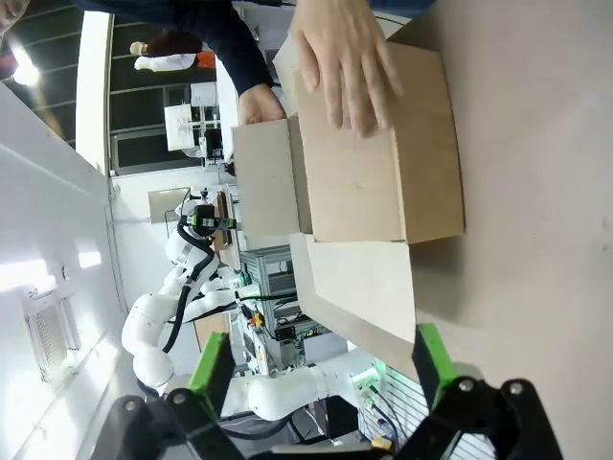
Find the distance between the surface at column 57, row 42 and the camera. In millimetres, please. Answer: 3489 millimetres
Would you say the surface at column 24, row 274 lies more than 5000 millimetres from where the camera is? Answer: No
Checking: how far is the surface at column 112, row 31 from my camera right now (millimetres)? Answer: 3918 millimetres
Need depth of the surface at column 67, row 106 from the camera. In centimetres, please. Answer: 374.1 centimetres
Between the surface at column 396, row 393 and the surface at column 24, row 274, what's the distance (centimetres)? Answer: 258.3 centimetres
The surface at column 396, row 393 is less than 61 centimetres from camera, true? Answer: No
